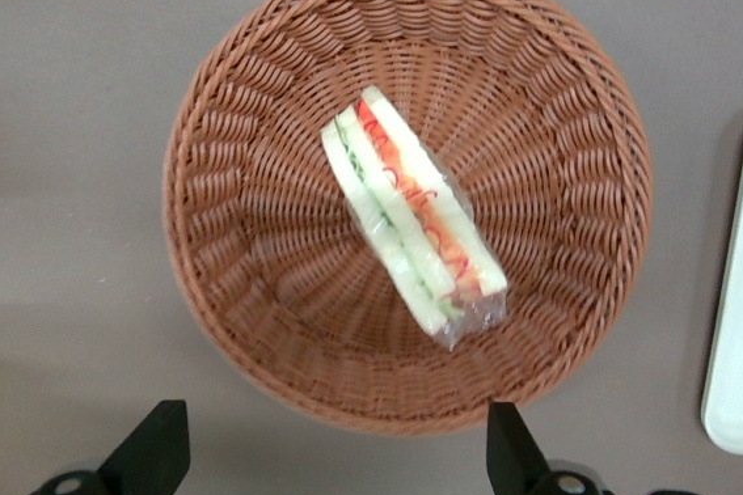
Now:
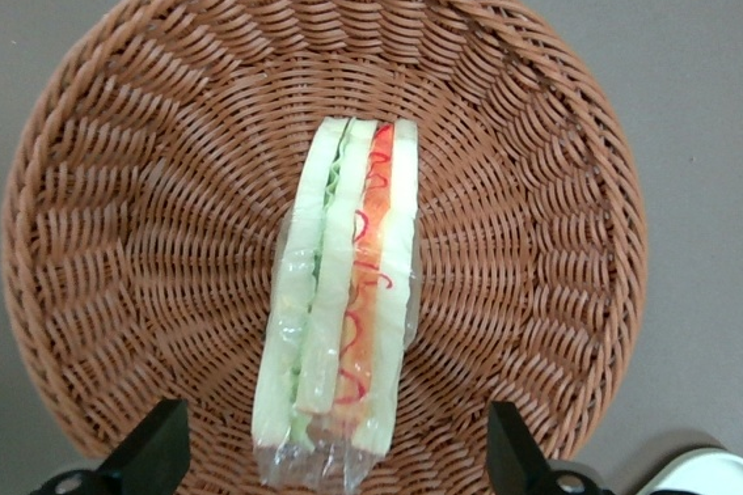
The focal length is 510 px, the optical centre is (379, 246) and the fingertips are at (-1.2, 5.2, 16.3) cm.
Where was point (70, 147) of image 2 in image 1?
[194, 200]
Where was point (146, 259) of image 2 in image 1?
[267, 260]
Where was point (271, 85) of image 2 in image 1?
[301, 100]
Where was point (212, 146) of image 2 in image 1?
[279, 161]
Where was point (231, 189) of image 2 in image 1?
[304, 188]
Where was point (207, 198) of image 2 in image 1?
[291, 202]
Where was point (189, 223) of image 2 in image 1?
[286, 226]
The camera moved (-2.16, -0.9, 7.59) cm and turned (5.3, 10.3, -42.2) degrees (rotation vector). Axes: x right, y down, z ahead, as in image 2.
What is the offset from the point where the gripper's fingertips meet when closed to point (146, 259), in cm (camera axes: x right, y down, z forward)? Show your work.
In image 1: (267, 260)
Lens distortion: too large to triangulate
Depth: about 27.2 cm
Right of the camera = (x - centre x) * depth / focal length = (146 - 379) * 27.2 / 510 = -12.4 cm
Down from the camera = (y - centre y) * depth / focal length = (259 - 246) * 27.2 / 510 = 0.7 cm
From the fingertips = (right, down, depth) - fingertips = (-12.4, 0.7, 27.2) - (-1.2, 5.2, 16.3) = (-11.2, -4.5, 10.9) cm
Between the fingers? no
